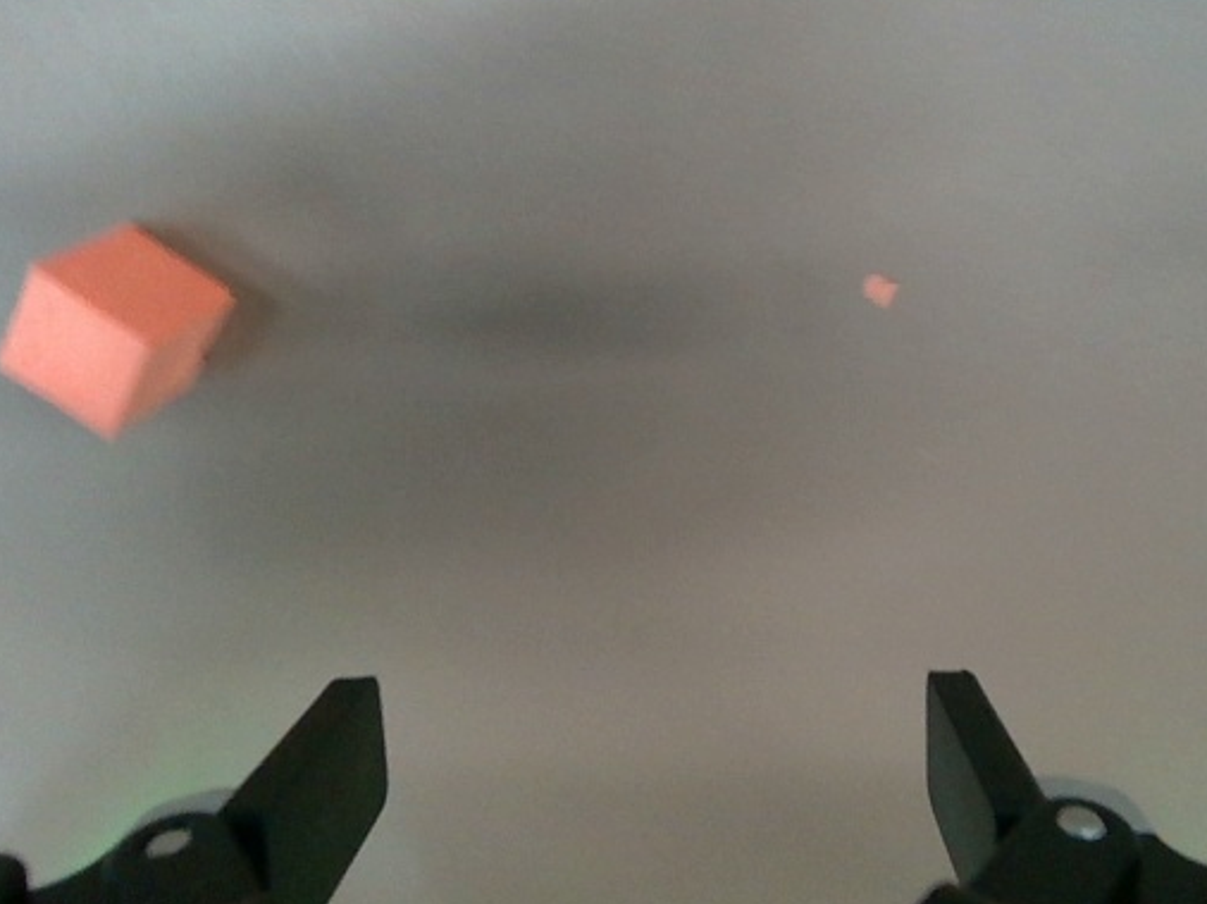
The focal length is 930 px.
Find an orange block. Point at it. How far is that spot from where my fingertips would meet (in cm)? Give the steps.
Where the fingertips would meet: pixel (656, 685), depth: about 16.4 cm
Orange block: pixel (110, 327), depth: about 38.5 cm
Forward = object depth - fingertip depth = 38.5 - 16.4 = 22.1 cm
Right of the fingertips: about -24.4 cm
Down from the fingertips: about -6.9 cm
Straight-line distance = sqrt(forward^2 + right^2 + down^2) = sqrt(22.1^2 + (-24.4)^2 + (-6.9)^2) = 33.6 cm
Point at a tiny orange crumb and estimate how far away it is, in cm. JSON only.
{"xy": [881, 289], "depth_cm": 39.8}
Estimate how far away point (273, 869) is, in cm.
11.3
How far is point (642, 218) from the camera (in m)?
0.401
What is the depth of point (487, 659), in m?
0.531
